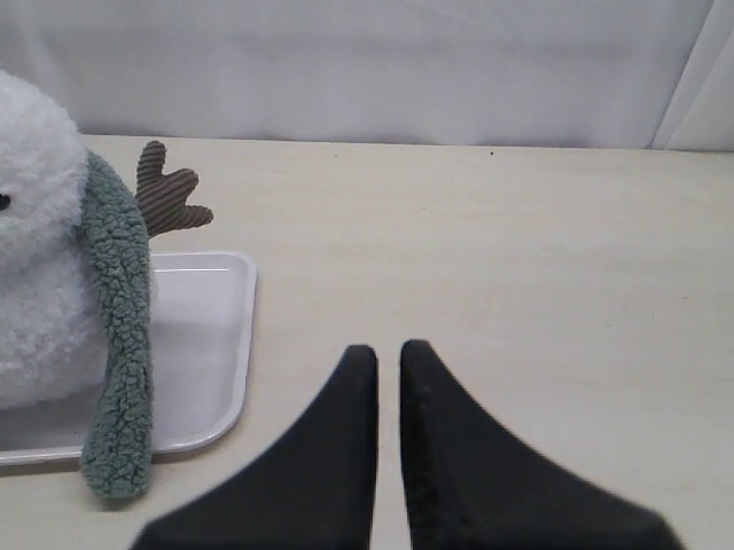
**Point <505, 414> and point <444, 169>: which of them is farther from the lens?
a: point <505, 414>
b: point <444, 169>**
b

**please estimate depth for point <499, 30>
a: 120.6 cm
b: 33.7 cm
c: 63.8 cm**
c

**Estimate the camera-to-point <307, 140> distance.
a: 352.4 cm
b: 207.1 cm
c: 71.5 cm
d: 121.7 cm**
c

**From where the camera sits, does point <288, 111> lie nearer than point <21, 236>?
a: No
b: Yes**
a

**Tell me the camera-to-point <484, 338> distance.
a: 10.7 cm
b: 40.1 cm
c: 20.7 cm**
b

